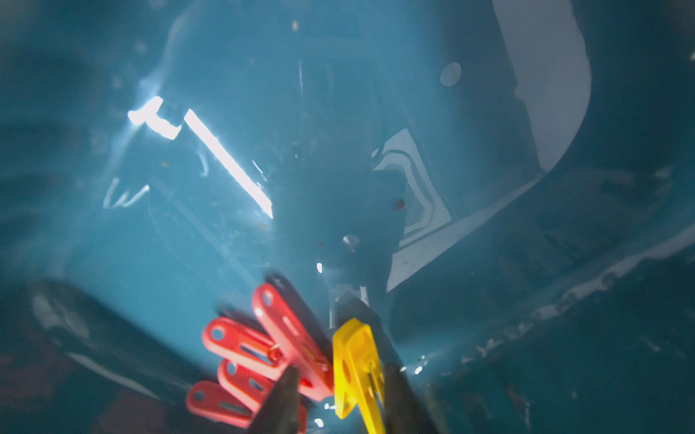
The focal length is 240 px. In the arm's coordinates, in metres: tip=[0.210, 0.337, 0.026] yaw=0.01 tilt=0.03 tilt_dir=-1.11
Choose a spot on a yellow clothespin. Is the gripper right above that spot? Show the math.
Yellow clothespin: at (358, 374)
Going straight down, the gripper lands at: (344, 364)
Gap right in the image ≈ 0.004 m
Gap up in the image ≈ 0.013 m (measured parallel to the ground, though from here the point appears below the landing spot)
Image right, in the arm's axes = (cos(yaw), sin(yaw)) = (cos(0.01), sin(0.01)) = (1.000, 0.010)
Image up, in the arm's axes = (-sin(yaw), cos(yaw)) = (-0.010, 1.000)
Move = gap right * image right + gap up * image up = 0.004 * (1.000, 0.010) + 0.013 * (-0.010, 1.000) = (0.004, 0.013) m
Target = tip + move = (0.210, 0.337) + (0.004, 0.013) = (0.214, 0.350) m
Distance to move = sqrt(0.004^2 + 0.013^2) = 0.014 m
Lined up (within 0.02 m)? 0.014 < 0.02, so yes
